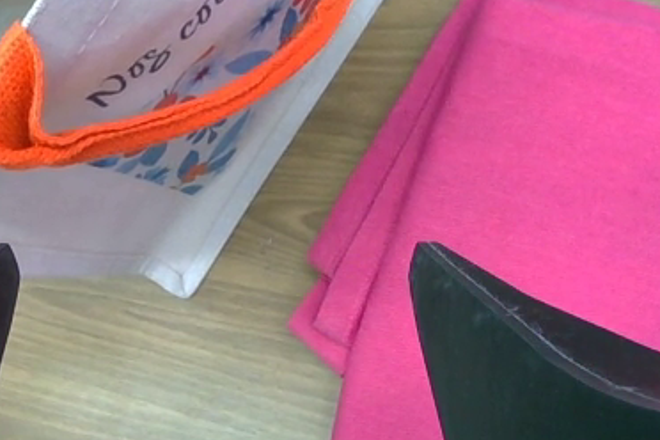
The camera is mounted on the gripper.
> Need the left-right offset of the pink cloth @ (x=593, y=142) wrt the fingertips. Measure in inches. Leave out the unit. Use signs: + is right.
+6.9
> Within 0.5 in, is the end effector aimed at the canvas bag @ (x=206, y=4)?
No
